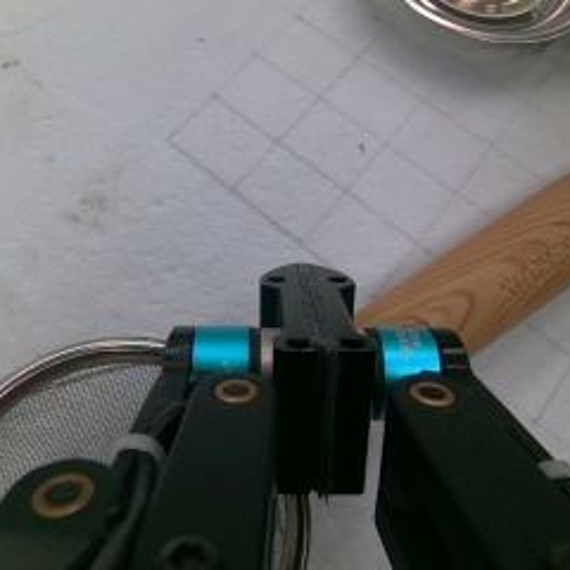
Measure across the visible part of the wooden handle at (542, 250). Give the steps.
Actual size ≈ 2.1 cm
Edge pixels: (515, 209), (567, 286)
Apparent size = sqrt((567 - 515)^2 + (286 - 209)^2) = 93 px
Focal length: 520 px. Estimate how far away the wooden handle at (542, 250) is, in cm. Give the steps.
Distance = focal length * actual size / apparent size = 520 * 2.1 / 93 = 11.7 cm
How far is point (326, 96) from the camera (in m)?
0.150
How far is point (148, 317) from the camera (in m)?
0.129
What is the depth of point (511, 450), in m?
0.058
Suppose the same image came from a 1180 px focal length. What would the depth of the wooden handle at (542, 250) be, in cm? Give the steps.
Distance = focal length * actual size / apparent size = 1180 * 2.1 / 93 = 26.6 cm
